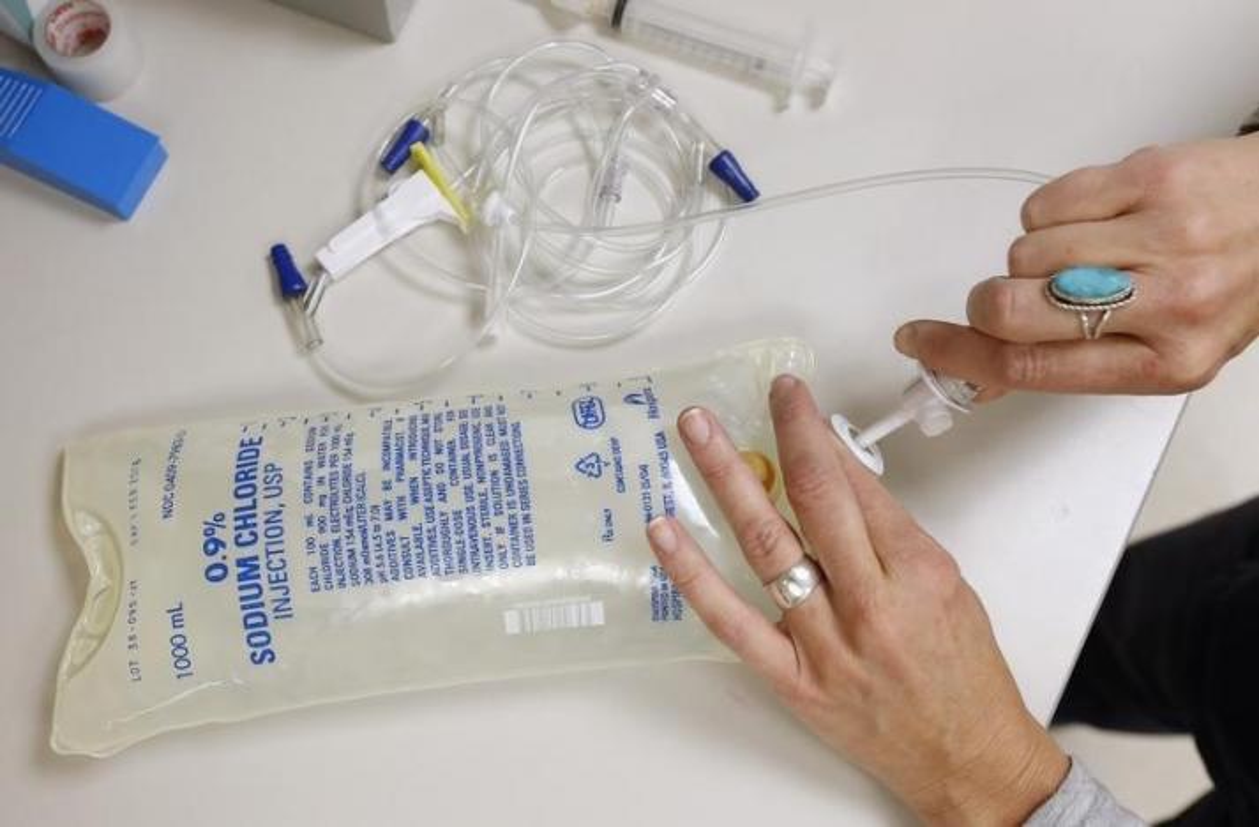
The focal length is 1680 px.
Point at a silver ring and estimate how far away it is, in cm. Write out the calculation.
Position in the image: (1092, 295)
Endpoints: (1046, 294), (1136, 295)
Size in the image = √((1136 − 1046)² + (295 − 294)²) = 90 px
True size ≈ 3.1 cm
Distance = focal length × true size / size in the image = 1680 × 3.1 / 90 = 57.9 cm
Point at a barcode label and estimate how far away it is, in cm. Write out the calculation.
Position in the image: (553, 617)
Endpoints: (504, 622), (603, 612)
Size in the image = √((603 − 504)² + (622 − 612)²) = 100 px
True size ≈ 3.8 cm
Distance = focal length × true size / size in the image = 1680 × 3.8 / 100 = 63.8 cm
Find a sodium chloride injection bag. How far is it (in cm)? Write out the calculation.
Position in the image: (391, 546)
Endpoints: (78, 621), (772, 462)
Size in the image = √((772 − 78)² + (621 − 462)²) = 712 px
True size ≈ 27.2 cm
Distance = focal length × true size / size in the image = 1680 × 27.2 / 712 = 64.2 cm
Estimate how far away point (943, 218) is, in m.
0.728
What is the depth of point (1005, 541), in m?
0.687
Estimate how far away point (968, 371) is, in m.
0.624
